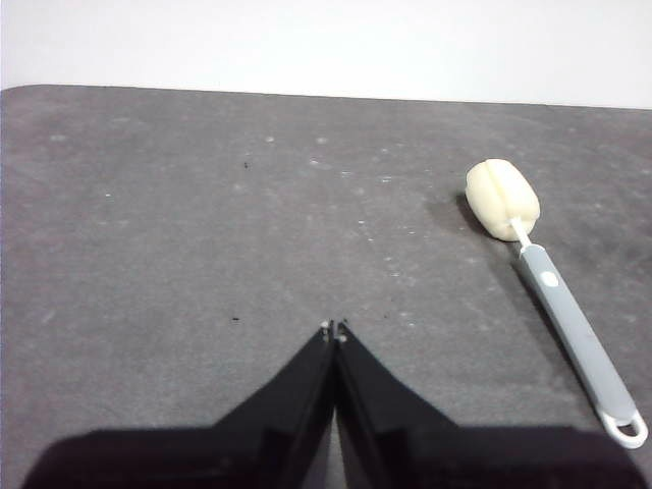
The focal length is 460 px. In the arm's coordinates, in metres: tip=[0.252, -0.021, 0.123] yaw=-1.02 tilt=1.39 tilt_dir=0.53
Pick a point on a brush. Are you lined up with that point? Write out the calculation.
Brush: at (555, 291)
Where the gripper would land if lowered straight down: below the picture
Offset right in the picture ≈ 0.166 m
Offset up in the picture ≈ 0.165 m
Picture right, in the arm's axes = (cos(yaw), sin(yaw)) = (cos(-1.02), sin(-1.02)) = (0.523, -0.852)
Picture up, in the arm's axes = (-sin(yaw), cos(yaw)) = (0.852, 0.523)
Move = offset right × picture right + offset up × picture up = 0.166 × (0.523, -0.852) + 0.165 × (0.852, 0.523) = (0.227, -0.055) m
Target = tip + move = (0.252, -0.021) + (0.227, -0.055) = (0.479, -0.076) m
Distance to move = √(0.227² + (-0.055)²) = 0.234 m
Lined up (within 0.02 m)? 0.234 ≥ 0.02, so no
